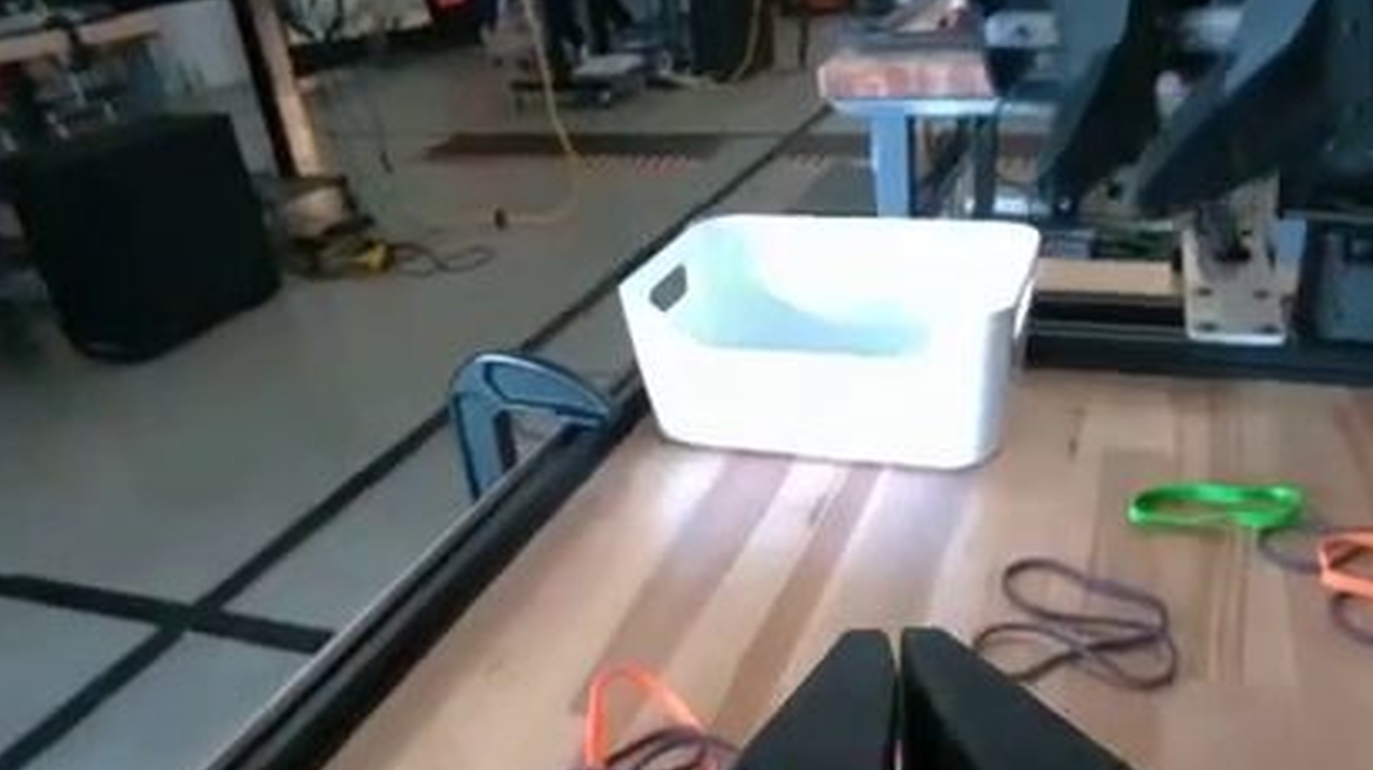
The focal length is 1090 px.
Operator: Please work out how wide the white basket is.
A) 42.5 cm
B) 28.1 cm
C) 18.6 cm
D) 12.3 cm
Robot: C) 18.6 cm
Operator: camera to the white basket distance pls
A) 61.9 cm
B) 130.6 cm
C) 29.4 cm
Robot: A) 61.9 cm
